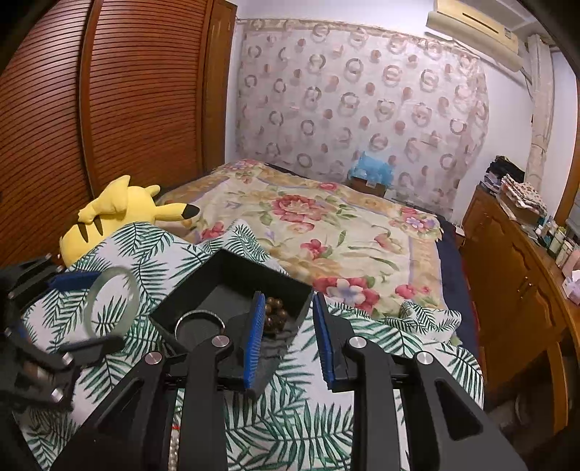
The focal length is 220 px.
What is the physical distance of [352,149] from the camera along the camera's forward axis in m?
1.779

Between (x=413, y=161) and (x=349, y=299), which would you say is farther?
(x=413, y=161)

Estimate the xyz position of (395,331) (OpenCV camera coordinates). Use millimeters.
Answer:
(139, 114, 254)

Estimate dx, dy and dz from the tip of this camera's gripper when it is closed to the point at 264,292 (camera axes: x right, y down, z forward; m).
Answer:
(-0.031, 0.021, 0.136)

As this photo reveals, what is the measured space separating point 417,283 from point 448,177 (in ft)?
4.477

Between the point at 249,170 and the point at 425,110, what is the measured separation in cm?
148.7

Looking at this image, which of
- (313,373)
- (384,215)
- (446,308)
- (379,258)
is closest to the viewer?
(313,373)

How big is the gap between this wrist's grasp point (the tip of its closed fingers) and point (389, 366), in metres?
0.072

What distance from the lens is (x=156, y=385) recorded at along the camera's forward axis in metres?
0.052

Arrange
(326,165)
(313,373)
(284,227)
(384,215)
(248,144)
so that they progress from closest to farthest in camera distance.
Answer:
(313,373) < (284,227) < (384,215) < (326,165) < (248,144)

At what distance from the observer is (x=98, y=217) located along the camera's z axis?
518 millimetres

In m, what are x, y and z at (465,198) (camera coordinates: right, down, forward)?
(1.595, -0.413, 1.517)

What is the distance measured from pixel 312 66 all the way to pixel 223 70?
841mm

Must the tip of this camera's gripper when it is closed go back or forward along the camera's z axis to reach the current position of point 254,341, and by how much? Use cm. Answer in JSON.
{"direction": "back", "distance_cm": 4.7}

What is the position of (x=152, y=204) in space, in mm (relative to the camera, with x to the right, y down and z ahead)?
(-470, -138, 661)

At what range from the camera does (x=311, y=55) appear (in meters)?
1.407

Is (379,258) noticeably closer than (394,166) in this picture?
Yes

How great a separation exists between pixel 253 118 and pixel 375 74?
4.024 ft

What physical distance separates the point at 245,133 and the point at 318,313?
7.622 ft

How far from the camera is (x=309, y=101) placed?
1.661 metres

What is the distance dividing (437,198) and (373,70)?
1.218 metres

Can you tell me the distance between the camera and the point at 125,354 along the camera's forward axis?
0.619 feet

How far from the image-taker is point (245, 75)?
169.0cm

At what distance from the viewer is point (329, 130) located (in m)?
1.753

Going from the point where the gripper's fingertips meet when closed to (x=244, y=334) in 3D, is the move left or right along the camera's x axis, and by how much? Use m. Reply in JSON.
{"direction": "left", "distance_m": 0.019}

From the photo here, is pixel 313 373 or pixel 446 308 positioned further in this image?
pixel 446 308

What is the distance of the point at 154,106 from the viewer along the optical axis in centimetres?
77.7
